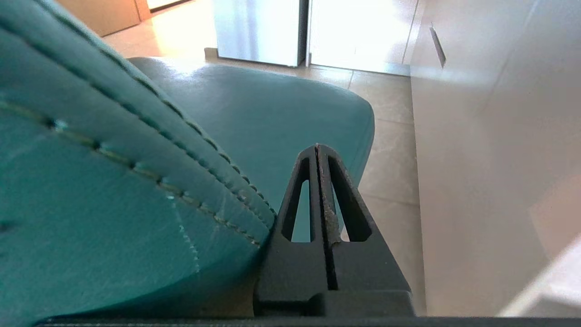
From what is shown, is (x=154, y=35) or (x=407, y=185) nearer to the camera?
(x=407, y=185)

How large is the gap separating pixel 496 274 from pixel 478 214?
0.444ft

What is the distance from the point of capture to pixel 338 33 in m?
1.965

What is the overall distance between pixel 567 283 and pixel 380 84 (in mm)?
1767

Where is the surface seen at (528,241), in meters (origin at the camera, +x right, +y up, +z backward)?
(0.312, -0.101, -0.379)

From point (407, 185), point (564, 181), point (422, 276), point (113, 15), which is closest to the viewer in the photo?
point (564, 181)

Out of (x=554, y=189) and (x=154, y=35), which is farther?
(x=154, y=35)

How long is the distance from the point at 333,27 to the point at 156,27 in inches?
71.49

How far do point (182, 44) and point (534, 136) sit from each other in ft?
8.372

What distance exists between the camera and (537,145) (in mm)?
399

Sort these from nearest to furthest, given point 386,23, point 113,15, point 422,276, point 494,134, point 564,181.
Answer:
point 564,181 < point 494,134 < point 422,276 < point 386,23 < point 113,15

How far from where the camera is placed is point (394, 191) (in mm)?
1119

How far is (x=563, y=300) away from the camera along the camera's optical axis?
0.309 meters

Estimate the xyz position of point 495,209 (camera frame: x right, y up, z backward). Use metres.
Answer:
(0.339, -0.074, -0.479)

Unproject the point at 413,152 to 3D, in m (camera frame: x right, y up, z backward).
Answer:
(0.549, 0.055, -1.314)

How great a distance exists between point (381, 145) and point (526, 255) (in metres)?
1.009

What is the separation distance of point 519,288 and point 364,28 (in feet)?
6.079

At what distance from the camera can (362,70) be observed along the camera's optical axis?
2.058 m

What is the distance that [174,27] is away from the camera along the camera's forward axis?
2761mm

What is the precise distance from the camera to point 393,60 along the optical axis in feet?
6.378

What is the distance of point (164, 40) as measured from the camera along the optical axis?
246.9 centimetres

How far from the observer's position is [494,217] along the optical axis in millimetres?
481

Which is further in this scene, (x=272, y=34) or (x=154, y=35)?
(x=154, y=35)
